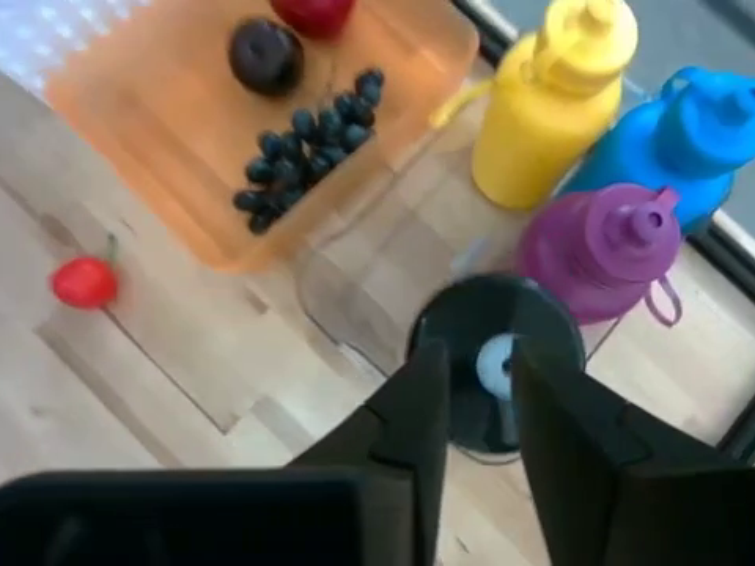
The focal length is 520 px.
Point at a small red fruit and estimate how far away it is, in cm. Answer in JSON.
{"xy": [85, 283], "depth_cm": 35.5}
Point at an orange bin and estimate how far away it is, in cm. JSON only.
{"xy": [148, 93], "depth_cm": 41.1}
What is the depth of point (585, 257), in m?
0.23
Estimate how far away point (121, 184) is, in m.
0.40
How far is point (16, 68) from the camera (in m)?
0.35
